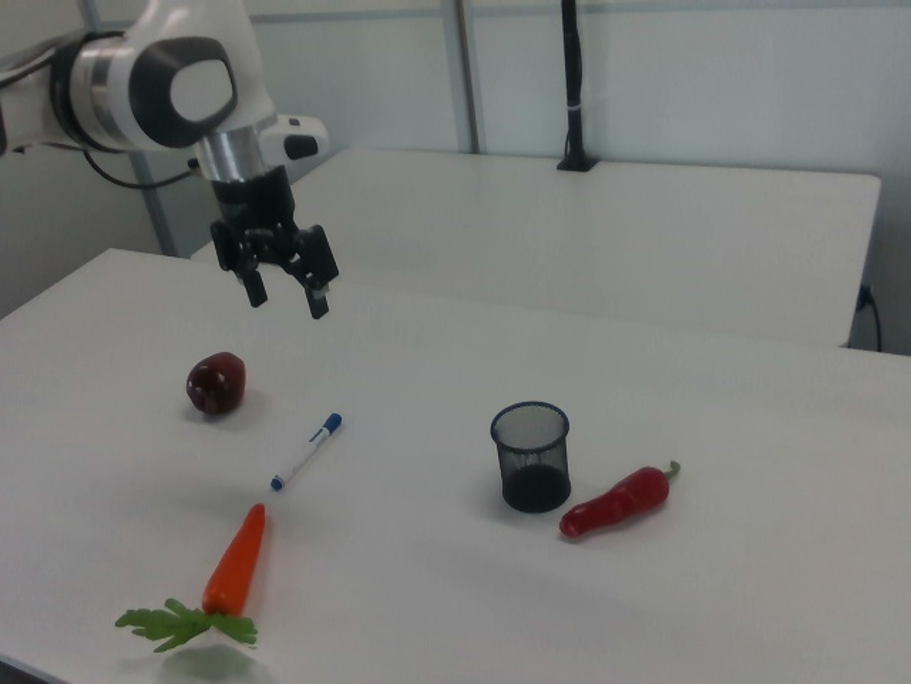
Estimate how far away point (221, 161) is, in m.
0.835
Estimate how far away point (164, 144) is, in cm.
74.7
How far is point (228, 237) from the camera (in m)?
0.946
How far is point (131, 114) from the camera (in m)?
0.721
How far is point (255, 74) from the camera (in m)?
0.819
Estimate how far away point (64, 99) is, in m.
0.751
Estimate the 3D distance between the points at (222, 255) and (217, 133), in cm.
17.6
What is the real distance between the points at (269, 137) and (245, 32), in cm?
9.7
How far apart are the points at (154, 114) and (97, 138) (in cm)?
7.8
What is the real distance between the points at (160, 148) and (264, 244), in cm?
17.1
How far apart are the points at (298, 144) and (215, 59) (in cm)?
12.2
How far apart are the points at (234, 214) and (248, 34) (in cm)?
17.4
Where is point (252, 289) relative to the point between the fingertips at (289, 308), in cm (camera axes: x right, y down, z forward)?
-4.3, -2.1, 0.7
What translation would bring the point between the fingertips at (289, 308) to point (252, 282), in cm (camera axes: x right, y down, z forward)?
-4.3, -2.9, 0.6
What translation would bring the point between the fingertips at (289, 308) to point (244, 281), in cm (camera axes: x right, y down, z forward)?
-5.1, -3.0, 0.0
